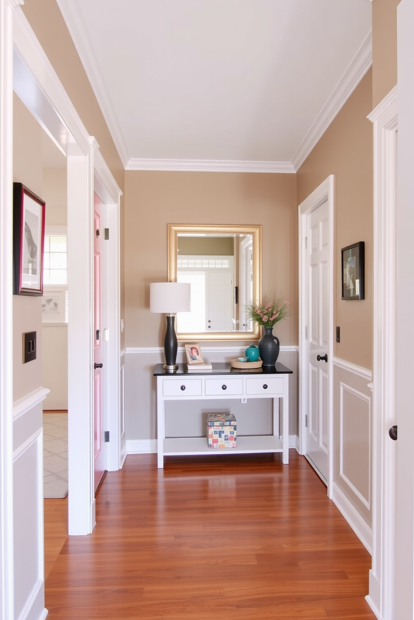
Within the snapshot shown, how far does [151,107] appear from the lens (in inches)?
103

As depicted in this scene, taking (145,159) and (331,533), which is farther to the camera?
(145,159)

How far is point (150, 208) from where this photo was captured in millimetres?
3568

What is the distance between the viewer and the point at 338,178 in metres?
2.59

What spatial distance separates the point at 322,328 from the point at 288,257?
933mm

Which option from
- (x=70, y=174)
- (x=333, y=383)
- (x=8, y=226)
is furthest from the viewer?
(x=333, y=383)

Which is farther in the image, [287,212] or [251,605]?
[287,212]

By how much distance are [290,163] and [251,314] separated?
1.45 m

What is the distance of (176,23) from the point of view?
185cm

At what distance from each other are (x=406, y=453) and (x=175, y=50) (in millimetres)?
2139

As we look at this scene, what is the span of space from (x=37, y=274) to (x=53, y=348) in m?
3.49

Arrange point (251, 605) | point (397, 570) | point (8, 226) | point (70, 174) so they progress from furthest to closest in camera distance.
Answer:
1. point (70, 174)
2. point (251, 605)
3. point (8, 226)
4. point (397, 570)

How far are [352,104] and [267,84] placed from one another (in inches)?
20.8

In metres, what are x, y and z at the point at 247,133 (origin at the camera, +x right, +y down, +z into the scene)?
(0.31, -1.37, 3.01)

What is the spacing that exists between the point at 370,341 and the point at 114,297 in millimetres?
1940

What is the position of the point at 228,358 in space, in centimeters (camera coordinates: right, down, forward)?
(21, 45, 365)

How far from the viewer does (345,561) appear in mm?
2043

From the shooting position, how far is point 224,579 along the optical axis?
6.27 ft

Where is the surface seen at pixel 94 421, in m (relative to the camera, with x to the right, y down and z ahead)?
(-0.79, 0.78, 2.74)

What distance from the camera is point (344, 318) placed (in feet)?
8.21

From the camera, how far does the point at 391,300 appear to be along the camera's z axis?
162 centimetres

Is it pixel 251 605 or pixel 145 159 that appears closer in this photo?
pixel 251 605

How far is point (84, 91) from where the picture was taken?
2.09 m
